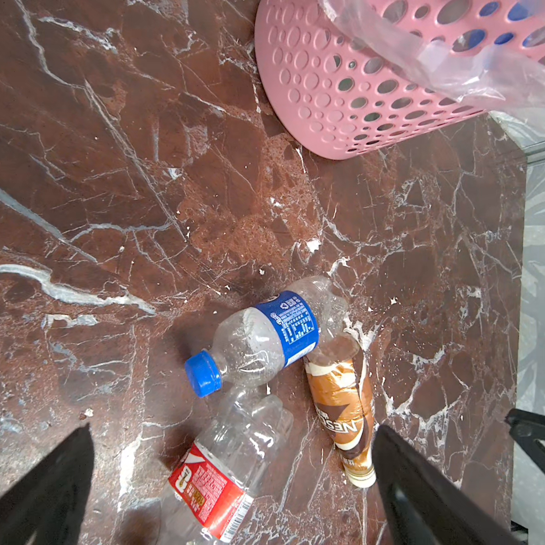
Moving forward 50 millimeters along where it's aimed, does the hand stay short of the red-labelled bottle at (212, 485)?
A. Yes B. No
A
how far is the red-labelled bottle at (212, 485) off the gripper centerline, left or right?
1.2 centimeters left
